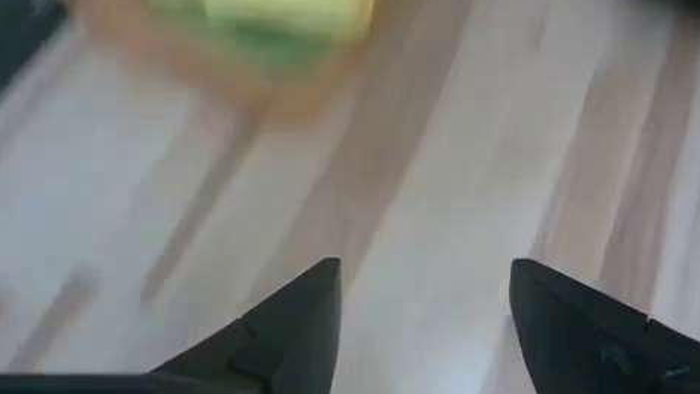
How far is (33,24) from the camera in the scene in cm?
31.2

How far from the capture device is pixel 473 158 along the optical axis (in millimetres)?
302

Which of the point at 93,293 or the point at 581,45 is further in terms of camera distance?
the point at 581,45

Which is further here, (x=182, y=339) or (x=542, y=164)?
(x=542, y=164)

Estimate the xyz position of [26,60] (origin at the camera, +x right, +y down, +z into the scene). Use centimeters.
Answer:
(-19.6, -8.3, 30.4)

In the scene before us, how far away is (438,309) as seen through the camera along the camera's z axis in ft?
0.885

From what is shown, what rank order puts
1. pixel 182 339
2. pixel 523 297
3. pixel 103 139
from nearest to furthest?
pixel 523 297, pixel 182 339, pixel 103 139

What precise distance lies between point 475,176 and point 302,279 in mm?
225

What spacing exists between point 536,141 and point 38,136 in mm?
302

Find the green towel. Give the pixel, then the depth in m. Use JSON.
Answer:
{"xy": [293, 52], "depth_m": 0.240}

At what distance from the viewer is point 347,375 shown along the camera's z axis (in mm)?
256

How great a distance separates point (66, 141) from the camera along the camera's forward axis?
0.289 meters

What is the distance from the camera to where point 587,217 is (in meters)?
0.294

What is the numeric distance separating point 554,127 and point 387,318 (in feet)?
0.551

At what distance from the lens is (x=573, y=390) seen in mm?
77

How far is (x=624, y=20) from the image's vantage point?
348mm

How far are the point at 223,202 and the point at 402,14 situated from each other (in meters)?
0.178

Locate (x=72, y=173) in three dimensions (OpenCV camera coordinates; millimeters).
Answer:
(-156, -13, 282)
